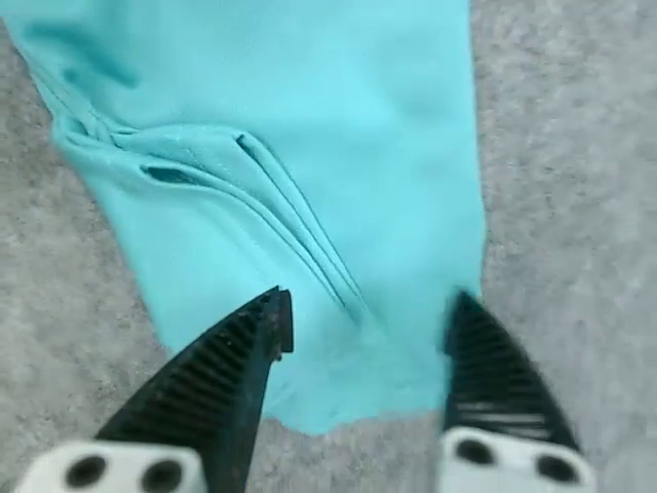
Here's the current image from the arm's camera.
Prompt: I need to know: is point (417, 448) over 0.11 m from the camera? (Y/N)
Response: Y

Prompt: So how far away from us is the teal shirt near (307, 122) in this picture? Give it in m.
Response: 0.179

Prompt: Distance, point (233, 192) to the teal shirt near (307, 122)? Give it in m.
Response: 0.039

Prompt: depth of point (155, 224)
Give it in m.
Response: 0.182

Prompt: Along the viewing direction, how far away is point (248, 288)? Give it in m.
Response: 0.192

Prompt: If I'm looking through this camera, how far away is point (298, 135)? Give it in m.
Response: 0.181

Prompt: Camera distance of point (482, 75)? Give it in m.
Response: 0.178

